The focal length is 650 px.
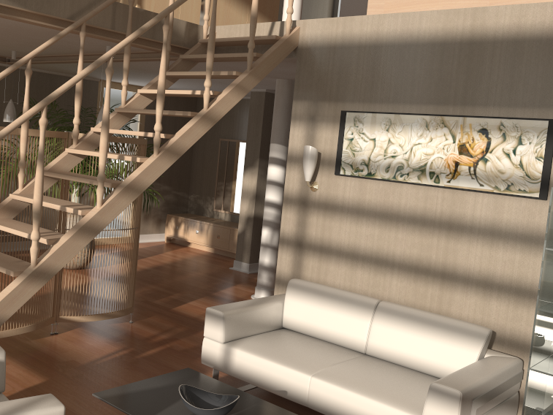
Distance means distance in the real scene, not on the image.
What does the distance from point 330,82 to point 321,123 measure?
33 centimetres

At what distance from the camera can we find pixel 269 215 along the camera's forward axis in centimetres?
702

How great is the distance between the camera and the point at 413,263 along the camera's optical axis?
4.58m

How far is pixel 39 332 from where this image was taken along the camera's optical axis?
17.1 feet

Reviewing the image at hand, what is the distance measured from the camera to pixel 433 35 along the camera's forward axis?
4.47 meters

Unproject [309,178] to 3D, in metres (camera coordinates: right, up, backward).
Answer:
(0.25, 0.22, -4.99)

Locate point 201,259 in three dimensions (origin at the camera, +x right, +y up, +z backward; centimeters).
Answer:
(-106, -74, -913)

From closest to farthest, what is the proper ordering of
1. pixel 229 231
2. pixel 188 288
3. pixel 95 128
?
pixel 95 128
pixel 188 288
pixel 229 231

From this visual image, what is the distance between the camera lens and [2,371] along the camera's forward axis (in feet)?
10.0

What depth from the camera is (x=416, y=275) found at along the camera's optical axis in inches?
180

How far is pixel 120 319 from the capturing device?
19.0 feet

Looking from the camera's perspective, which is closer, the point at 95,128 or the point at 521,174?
the point at 521,174

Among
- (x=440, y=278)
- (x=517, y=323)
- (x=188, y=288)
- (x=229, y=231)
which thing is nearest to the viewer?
(x=517, y=323)

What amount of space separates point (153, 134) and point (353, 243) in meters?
1.68

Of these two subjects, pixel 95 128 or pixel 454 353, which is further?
pixel 95 128

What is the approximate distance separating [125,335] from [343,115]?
2.53 metres

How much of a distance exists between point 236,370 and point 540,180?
2219mm

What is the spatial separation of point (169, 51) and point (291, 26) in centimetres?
104

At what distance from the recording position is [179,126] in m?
10.4

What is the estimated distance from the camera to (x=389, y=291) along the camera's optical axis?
471cm

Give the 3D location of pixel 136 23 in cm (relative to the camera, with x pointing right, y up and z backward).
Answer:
(-114, 150, -521)

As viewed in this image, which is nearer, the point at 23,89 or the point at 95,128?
the point at 95,128

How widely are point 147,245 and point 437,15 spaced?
6.51m
